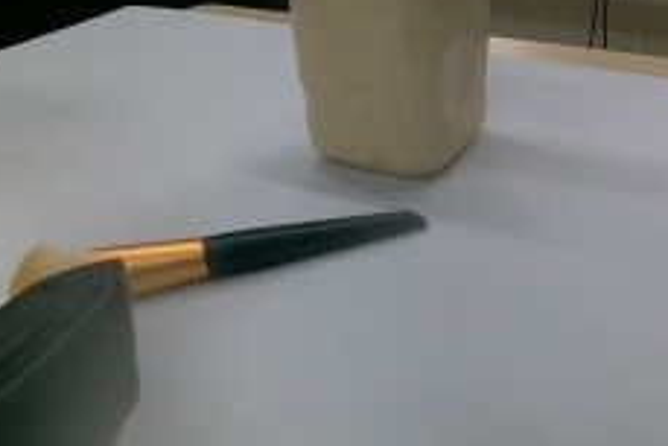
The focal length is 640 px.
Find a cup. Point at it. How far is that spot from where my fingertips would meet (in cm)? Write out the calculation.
Where the fingertips would meet: at (434, 275), depth: about 11.2 cm
Cup: at (395, 51), depth: about 28.3 cm
Ahead = object depth - fingertip depth = 28.3 - 11.2 = 17.1 cm
Right of the fingertips: about -0.4 cm
Down from the fingertips: about -9.0 cm
Straight-line distance = sqrt(ahead^2 + right^2 + down^2) = sqrt(17.1^2 + (-0.4)^2 + (-9.0)^2) = 19.3 cm
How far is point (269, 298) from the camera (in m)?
0.257
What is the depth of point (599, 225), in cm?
28.3
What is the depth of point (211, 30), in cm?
57.6
